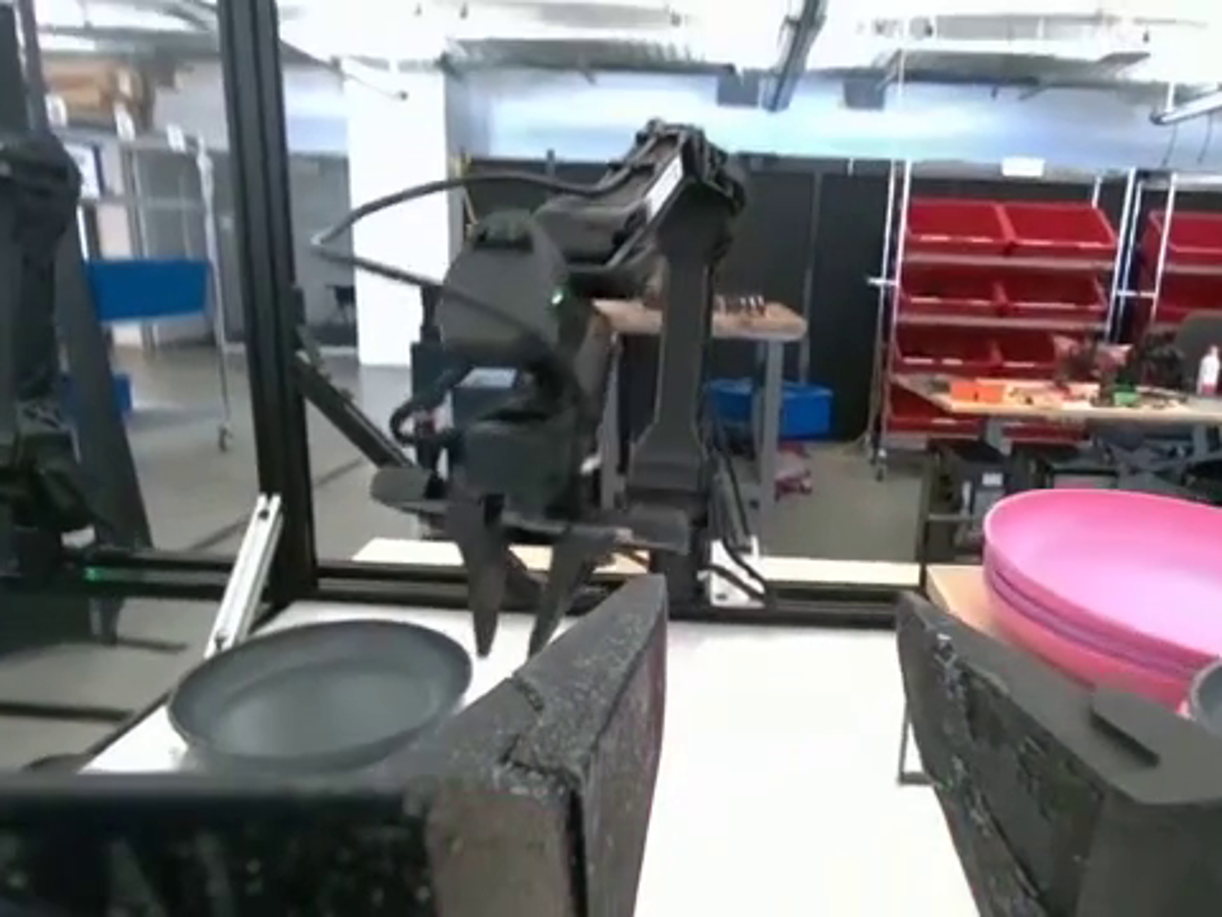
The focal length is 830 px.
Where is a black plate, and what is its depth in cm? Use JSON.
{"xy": [319, 694], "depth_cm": 59.5}
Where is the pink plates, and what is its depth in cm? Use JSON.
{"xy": [1207, 587], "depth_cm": 44.1}
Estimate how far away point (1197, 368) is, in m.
3.236
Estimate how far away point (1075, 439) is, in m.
3.424
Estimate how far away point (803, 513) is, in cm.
348.2
